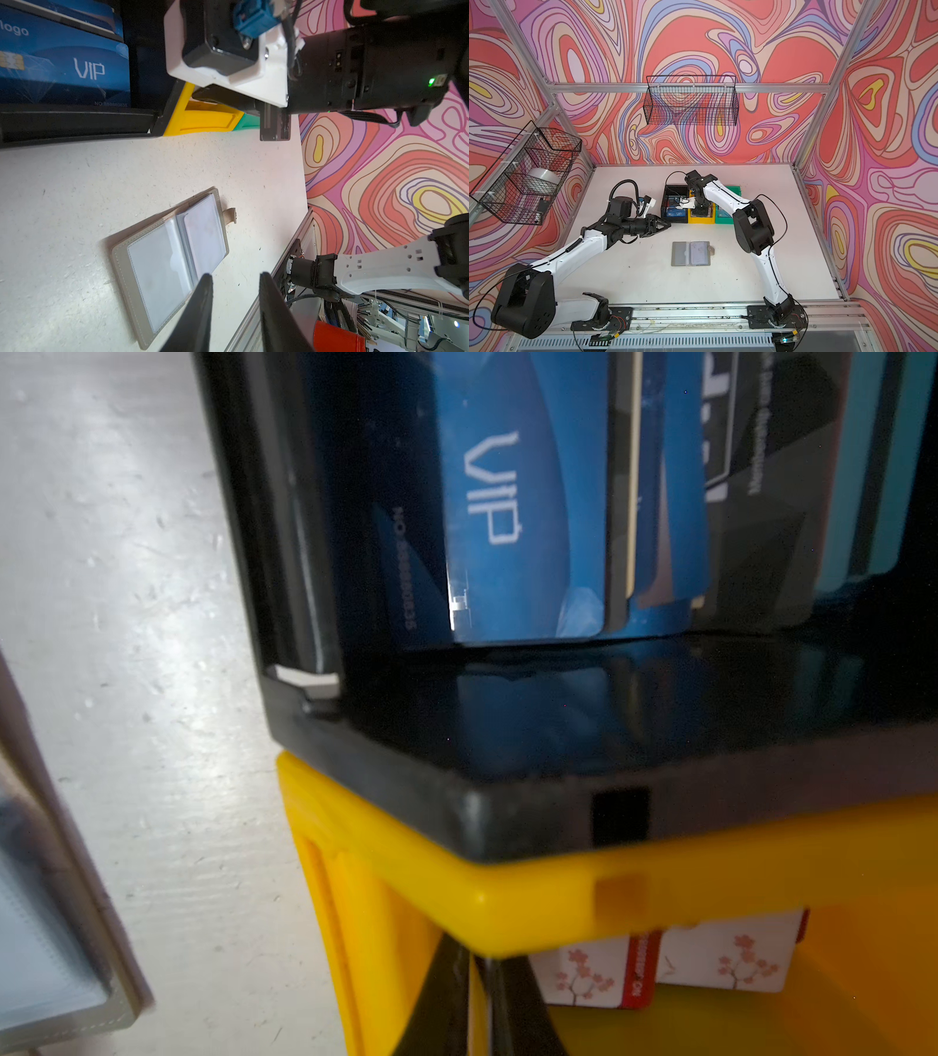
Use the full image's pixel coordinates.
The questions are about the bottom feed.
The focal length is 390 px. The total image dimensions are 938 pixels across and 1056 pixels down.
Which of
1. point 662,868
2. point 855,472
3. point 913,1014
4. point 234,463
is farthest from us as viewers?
point 913,1014

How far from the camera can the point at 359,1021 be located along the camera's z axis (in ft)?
0.36

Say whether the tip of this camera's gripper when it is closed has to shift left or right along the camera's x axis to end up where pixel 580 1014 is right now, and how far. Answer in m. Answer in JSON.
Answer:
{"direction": "right", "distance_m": 0.037}

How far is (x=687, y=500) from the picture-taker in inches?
3.53

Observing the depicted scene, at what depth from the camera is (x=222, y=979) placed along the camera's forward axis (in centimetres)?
14.1

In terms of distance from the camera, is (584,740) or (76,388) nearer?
(584,740)

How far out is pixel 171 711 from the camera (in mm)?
115

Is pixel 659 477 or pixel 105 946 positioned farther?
pixel 105 946

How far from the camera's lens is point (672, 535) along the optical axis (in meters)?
0.09

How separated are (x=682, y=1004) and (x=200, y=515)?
0.673ft

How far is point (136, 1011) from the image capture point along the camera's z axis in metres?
0.14

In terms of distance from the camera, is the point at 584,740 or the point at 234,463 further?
the point at 234,463

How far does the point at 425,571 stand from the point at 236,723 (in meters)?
0.07

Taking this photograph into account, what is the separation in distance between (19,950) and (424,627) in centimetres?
14.8

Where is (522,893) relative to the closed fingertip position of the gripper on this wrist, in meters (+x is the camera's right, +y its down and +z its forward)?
(0.004, -0.030, -0.049)

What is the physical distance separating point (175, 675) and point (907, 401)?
0.638ft

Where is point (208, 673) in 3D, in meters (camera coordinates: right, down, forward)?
(-0.073, -0.008, 0.113)

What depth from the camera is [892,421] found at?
0.293ft

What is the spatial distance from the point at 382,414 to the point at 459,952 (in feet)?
0.36

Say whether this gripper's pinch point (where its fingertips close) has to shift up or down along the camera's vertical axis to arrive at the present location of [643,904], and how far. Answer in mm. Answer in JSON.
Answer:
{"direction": "up", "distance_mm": 28}

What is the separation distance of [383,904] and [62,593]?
111 mm

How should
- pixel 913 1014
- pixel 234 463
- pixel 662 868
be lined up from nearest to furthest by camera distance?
pixel 662 868 < pixel 234 463 < pixel 913 1014

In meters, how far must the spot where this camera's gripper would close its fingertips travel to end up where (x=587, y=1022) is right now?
0.07

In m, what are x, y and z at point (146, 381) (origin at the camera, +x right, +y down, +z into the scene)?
(-0.075, -0.071, 0.094)

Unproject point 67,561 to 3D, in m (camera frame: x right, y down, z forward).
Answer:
(-0.101, -0.034, 0.103)

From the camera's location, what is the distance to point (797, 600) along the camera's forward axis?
3.54 inches

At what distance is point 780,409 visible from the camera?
8.2 cm
